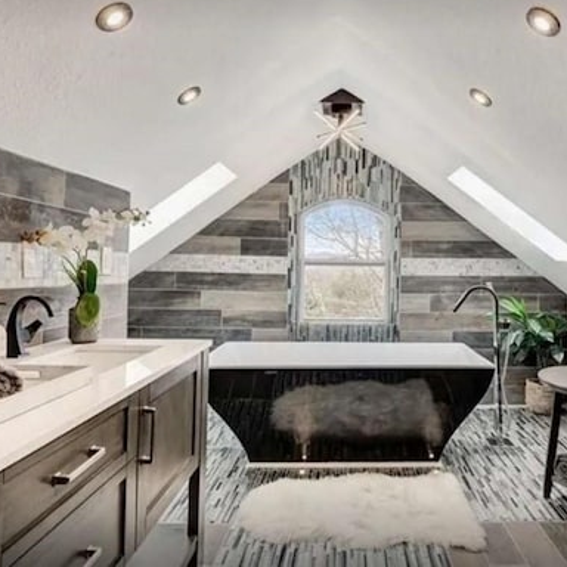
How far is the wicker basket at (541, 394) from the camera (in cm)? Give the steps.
Endpoints: (536, 379), (536, 414)
Actual span: about 32.5 cm
Span in pixels = 414 - 379 = 35 px
Focal length: about 560 px
Distance = focal length * actual span / span in pixels = 560 * 32.5 / 35 = 520.0 cm
